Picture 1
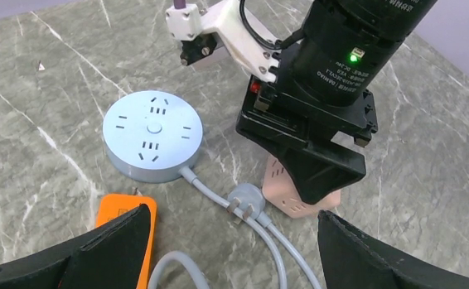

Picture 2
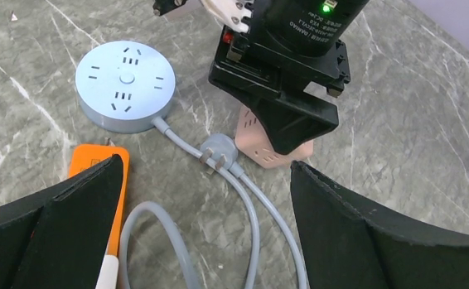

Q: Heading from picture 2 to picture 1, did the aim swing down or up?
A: up
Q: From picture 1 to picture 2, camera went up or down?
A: down
